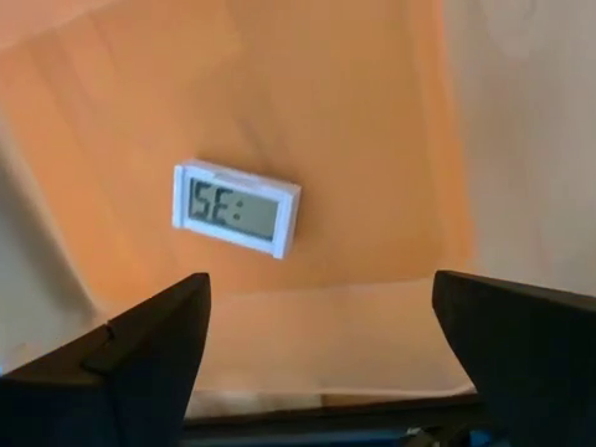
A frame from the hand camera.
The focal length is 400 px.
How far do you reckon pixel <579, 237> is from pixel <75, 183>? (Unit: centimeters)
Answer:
26.7 centimeters
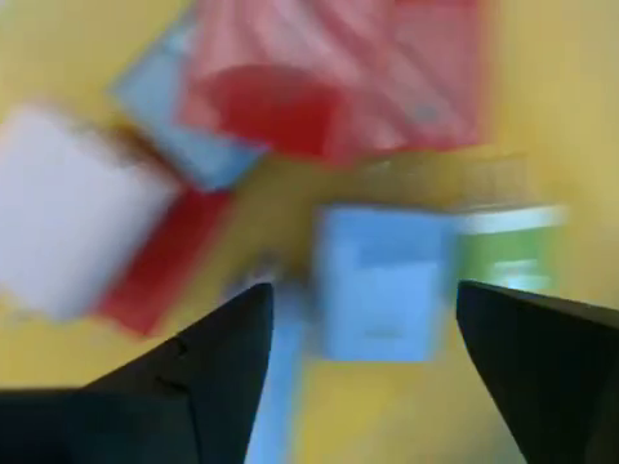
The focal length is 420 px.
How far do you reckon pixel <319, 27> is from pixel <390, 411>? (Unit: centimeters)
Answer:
15.8 centimeters
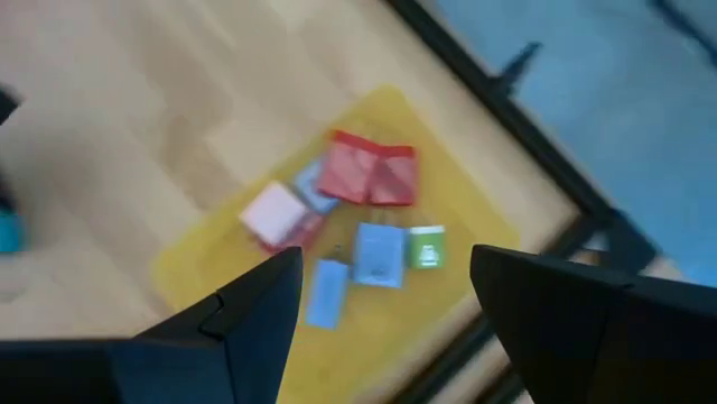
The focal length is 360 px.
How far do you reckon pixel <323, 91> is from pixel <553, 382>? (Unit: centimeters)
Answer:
34.7 centimeters
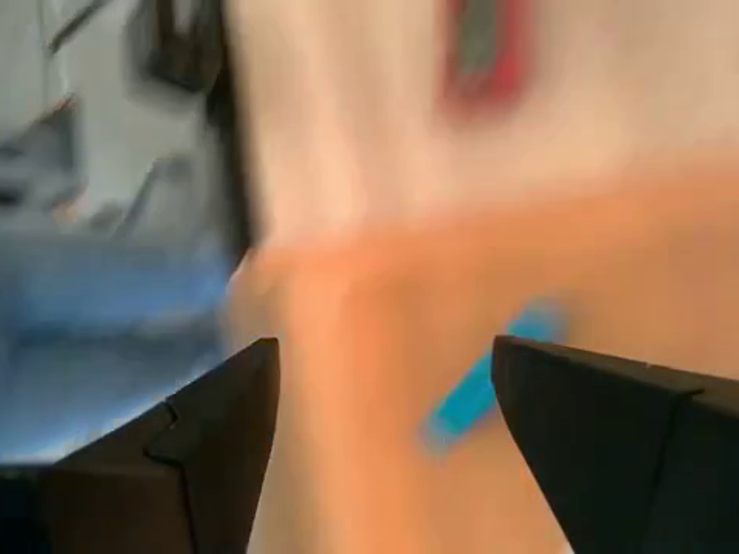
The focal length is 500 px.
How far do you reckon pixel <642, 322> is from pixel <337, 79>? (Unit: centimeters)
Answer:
18.9 centimeters
